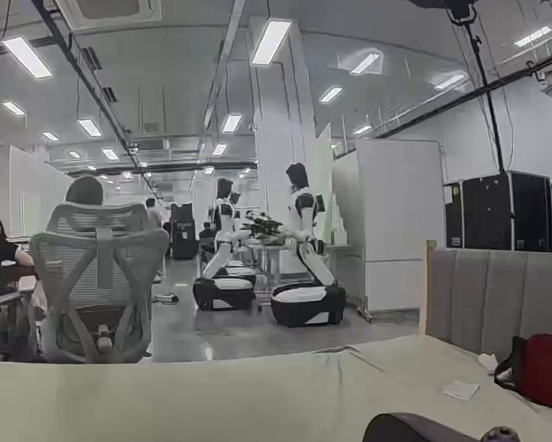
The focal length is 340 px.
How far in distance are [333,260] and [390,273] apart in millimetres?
848

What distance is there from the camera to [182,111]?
8162 mm

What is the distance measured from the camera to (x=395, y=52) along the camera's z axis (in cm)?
737.4

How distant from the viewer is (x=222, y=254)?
3940mm

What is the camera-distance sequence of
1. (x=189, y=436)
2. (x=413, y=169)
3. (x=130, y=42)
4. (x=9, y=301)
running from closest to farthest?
(x=189, y=436) < (x=9, y=301) < (x=413, y=169) < (x=130, y=42)

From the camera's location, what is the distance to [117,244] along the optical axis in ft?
3.44

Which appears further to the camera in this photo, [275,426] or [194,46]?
[194,46]

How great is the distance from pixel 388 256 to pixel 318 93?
209.20 inches

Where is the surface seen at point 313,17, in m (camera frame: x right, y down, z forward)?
(0.979, -3.961, 6.135)

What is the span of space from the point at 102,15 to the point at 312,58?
16.556ft

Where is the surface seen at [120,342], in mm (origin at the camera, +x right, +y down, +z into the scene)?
(-577, 469, 1155)

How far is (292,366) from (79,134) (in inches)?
314.41

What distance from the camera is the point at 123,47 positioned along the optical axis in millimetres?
6017

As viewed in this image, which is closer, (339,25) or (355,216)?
(355,216)

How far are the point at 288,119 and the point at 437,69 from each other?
449.0 centimetres

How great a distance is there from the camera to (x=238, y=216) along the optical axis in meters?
4.11

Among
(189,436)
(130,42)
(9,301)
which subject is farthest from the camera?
(130,42)

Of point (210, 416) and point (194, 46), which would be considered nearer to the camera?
point (210, 416)

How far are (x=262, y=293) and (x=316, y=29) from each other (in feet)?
17.93

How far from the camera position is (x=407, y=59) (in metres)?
7.48

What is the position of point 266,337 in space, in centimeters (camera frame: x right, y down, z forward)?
(-4.9, 100.0, 288.6)

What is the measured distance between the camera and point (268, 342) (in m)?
2.72

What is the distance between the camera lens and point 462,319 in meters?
1.13
